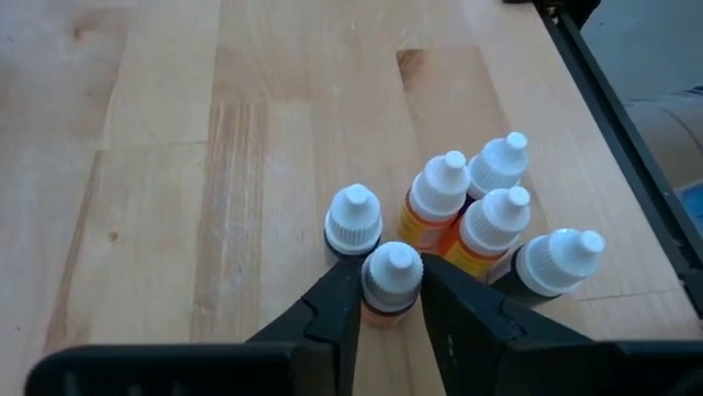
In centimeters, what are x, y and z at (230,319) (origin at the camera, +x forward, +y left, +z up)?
(12.4, 4.3, -4.1)

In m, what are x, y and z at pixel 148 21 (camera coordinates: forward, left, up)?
(0.192, 0.112, 0.098)

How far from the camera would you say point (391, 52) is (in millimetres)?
188

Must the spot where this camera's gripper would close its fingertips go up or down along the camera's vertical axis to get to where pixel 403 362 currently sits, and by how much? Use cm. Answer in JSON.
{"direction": "down", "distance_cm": 3.5}

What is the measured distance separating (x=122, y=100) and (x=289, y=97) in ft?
0.26

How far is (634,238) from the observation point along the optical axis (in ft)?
0.47

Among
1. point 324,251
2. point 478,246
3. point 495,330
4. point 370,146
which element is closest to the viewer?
point 495,330

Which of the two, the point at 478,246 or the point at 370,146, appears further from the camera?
the point at 370,146

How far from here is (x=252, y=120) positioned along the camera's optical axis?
164 millimetres

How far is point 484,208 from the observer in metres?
0.10

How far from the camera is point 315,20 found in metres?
0.20

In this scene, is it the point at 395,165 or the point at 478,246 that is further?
the point at 395,165

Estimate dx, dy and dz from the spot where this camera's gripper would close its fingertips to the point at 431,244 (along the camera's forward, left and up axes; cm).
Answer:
(1.8, -1.7, 0.4)

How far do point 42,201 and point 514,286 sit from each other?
18.0cm

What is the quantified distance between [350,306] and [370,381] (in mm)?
56

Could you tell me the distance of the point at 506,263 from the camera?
0.382 feet

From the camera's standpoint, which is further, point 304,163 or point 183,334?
point 304,163

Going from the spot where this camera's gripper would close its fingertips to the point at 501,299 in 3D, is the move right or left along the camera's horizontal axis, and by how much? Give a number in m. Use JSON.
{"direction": "right", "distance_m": 0.021}

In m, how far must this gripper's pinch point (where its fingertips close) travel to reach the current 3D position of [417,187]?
0.03

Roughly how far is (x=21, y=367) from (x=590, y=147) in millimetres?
237

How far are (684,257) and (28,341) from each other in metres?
0.24

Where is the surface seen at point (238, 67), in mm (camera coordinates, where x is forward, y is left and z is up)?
(179, 58, 68)

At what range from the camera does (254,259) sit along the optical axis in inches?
5.28

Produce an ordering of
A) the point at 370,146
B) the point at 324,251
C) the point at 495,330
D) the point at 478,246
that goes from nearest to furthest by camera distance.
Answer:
1. the point at 495,330
2. the point at 478,246
3. the point at 324,251
4. the point at 370,146

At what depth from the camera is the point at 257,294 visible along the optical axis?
0.13m

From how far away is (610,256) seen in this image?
0.14m

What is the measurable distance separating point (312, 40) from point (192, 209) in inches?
4.31
